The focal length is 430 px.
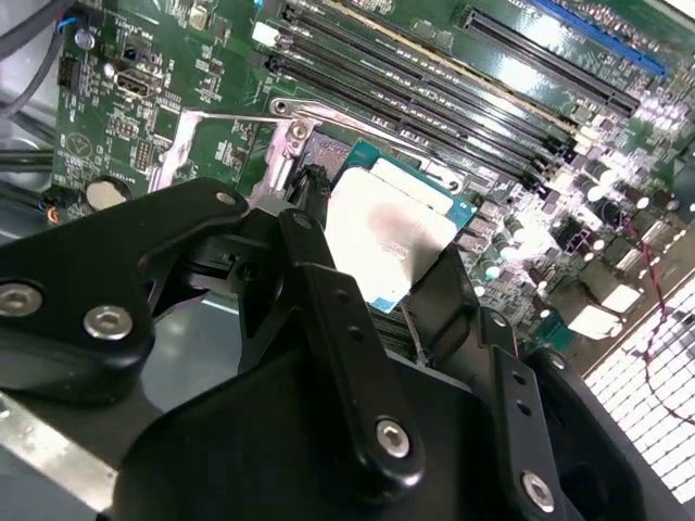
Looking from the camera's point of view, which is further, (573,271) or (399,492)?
(573,271)

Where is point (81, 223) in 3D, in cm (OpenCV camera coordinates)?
(-4.9, -0.6, 7.8)

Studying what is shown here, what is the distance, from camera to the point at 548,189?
0.671 ft

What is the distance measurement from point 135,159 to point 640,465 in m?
0.229

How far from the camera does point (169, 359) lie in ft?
0.697

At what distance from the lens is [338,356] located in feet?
0.240

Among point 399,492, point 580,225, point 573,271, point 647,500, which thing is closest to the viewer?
point 399,492

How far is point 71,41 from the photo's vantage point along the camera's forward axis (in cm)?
18.7

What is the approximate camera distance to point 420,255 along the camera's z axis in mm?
152

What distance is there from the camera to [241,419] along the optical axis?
6.4 centimetres

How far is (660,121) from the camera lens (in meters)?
0.204

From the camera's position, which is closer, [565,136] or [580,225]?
[565,136]

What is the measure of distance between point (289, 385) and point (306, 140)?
0.505 ft

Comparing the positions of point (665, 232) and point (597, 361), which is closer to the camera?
point (665, 232)

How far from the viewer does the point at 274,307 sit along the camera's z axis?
0.324 ft

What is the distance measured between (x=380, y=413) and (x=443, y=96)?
16.7 cm

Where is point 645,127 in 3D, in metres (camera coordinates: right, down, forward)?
(0.145, -0.063, 0.206)

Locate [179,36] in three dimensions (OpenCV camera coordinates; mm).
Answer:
(-72, -96, 185)

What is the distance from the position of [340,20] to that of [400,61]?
0.031m

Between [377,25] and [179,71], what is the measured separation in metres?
0.090

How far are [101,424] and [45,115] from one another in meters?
0.221

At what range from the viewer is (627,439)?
9.6 centimetres

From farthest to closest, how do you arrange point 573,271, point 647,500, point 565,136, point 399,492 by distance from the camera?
point 573,271 → point 565,136 → point 647,500 → point 399,492
